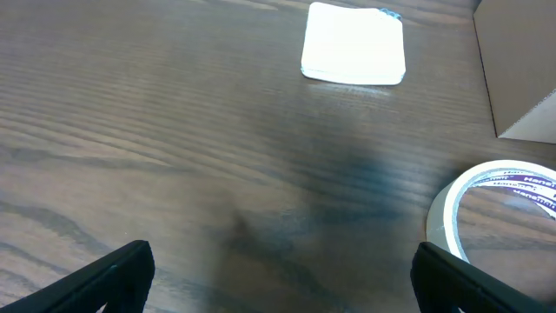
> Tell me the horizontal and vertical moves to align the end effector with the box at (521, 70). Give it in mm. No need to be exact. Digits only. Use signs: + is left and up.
(-155, +43)
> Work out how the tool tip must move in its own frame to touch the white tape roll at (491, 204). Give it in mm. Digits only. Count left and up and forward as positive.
(-134, -32, +75)
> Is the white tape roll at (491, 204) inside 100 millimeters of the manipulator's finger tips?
no
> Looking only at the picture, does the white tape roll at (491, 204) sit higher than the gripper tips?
yes
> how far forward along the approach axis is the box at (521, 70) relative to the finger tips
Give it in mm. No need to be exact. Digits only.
115
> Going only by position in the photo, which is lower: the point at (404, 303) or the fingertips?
the point at (404, 303)
